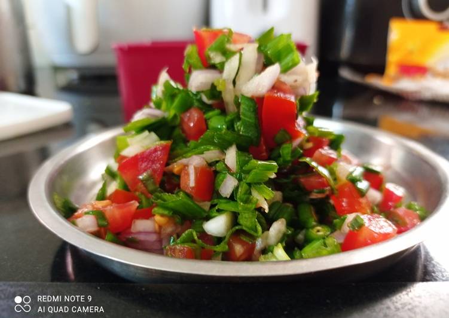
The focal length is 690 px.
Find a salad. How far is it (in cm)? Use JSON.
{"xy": [238, 165], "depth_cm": 25.4}
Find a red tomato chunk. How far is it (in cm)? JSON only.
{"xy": [369, 232], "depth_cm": 24.4}
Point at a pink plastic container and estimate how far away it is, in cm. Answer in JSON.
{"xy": [145, 70], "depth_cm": 43.7}
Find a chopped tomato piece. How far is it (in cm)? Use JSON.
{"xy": [278, 116], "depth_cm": 26.1}
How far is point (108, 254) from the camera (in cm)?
22.3
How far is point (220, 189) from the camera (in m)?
0.26
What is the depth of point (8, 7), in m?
0.50
